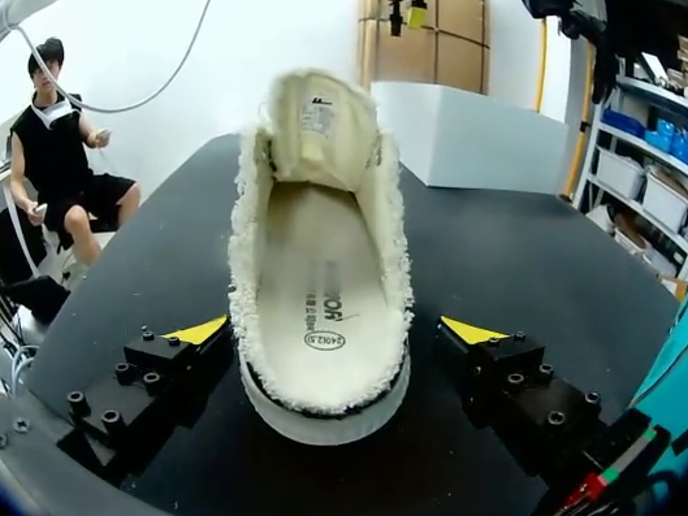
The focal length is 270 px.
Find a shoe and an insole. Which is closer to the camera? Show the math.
Shoe: pixel (323, 295), depth ≈ 13.4 cm
Insole: pixel (330, 346), depth ≈ 10.6 cm
Comparison: 10.6 < 13.4
Closer: insole
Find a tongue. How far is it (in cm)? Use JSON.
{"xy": [325, 129], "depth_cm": 18.4}
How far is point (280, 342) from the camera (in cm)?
10.5
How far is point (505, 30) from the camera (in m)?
1.074
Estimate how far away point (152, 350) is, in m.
0.061
